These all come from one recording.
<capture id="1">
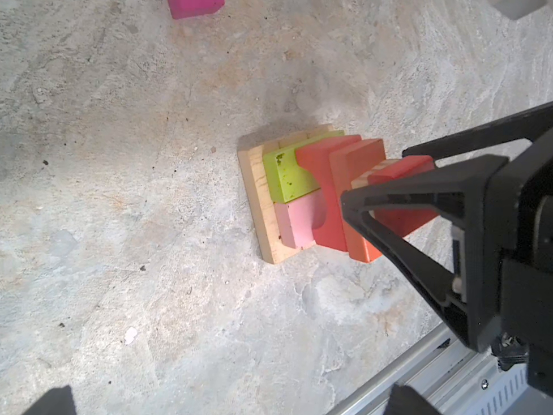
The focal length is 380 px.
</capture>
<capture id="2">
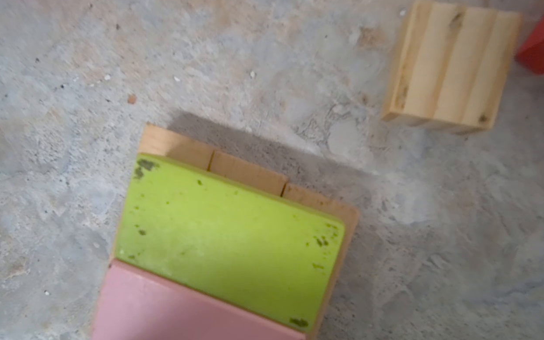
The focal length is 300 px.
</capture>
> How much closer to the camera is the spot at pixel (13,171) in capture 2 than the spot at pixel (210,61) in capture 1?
4.5in
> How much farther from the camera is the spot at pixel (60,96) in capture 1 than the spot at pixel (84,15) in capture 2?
2.7in
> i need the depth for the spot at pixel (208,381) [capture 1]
around 10.0in
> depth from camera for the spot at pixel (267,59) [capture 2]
around 4.3in
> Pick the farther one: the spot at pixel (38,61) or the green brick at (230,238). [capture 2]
the spot at pixel (38,61)
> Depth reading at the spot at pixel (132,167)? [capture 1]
around 8.4in
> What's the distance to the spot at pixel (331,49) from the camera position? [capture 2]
around 4.2in
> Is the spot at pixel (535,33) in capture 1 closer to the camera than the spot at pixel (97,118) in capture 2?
no
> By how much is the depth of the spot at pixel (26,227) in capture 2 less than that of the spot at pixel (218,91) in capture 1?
4.7in
